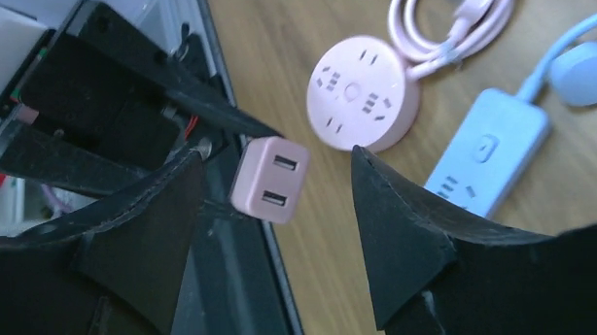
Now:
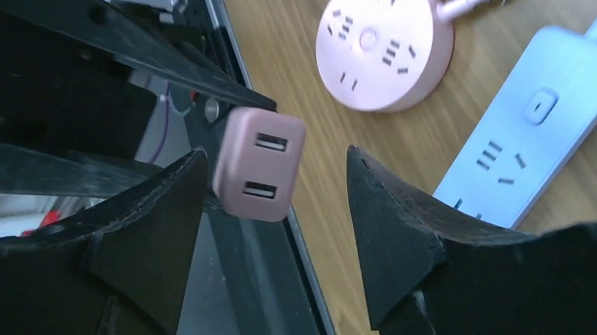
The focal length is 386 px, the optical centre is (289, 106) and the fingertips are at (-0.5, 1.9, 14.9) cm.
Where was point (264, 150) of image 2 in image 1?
[279, 168]
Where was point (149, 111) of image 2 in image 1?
[173, 139]
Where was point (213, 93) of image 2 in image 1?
[239, 125]
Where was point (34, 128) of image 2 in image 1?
[89, 142]
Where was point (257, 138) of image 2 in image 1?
[275, 159]
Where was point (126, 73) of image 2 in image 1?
[160, 106]
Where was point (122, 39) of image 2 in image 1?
[175, 77]
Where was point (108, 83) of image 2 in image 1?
[147, 112]
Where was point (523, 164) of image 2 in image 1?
[473, 194]
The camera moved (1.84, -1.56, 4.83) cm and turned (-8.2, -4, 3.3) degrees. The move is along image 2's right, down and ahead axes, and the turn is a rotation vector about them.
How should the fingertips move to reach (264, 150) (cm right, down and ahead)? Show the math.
Match in image 1: (279, 168)
Lens distortion: small
Without the rotation = (279, 168) rotated by (8.2, 4, -3.3) degrees = (308, 112)
Disparity in x = 308 − 264 = 44 px
Pixels from centre = 308 − 289 = 19 px
Depth = (focal length × move right − pixels from centre × move ahead) / disparity = (386 × 1.84 − 19 × 4.83) / 44 = (710.24 − 91.77) / 44 = 618.47 / 44 = 14.1 cm
Right of the camera = (x − centre x) × depth / focal length = (264 − 289) × 14.1 / 386 = -0.9 cm
Down from the camera = (y − centre y) × depth / focal length = (150 − 106) × 14.1 / 386 = 1.6 cm
Offset = (right, down, depth) − fingertips = (-0.9, 1.6, 14.1) − (-0.5, 1.9, 14.9) = (-0.4, -0.3, -0.8) cm
Would the fingertips close on that exact spot? yes
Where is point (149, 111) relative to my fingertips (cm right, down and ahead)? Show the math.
Match in image 1: (173, 139)
Lens distortion: small
Without the rotation = (173, 139) rotated by (8.2, 4, -3.3) degrees = (203, 89)
Disparity in x = 203 − 149 = 54 px
Pixels from centre = 203 − 289 = -86 px
Depth = (focal length × move right − pixels from centre × move ahead) / disparity = (386 × 1.84 − (-86) × 4.83) / 54 = (710.24 − (-415.38)) / 54 = 1125.62 / 54 = 20.8 cm
Right of the camera = (x − centre x) × depth / focal length = (149 − 289) × 20.8 / 386 = -7.5 cm
Down from the camera = (y − centre y) × depth / focal length = (111 − 106) × 20.8 / 386 = 0.3 cm
Offset = (right, down, depth) − fingertips = (-7.5, 0.3, 20.8) − (-0.5, 1.9, 14.9) = (-7.0, -1.6, 5.9) cm
Would the fingertips close on that exact spot? no
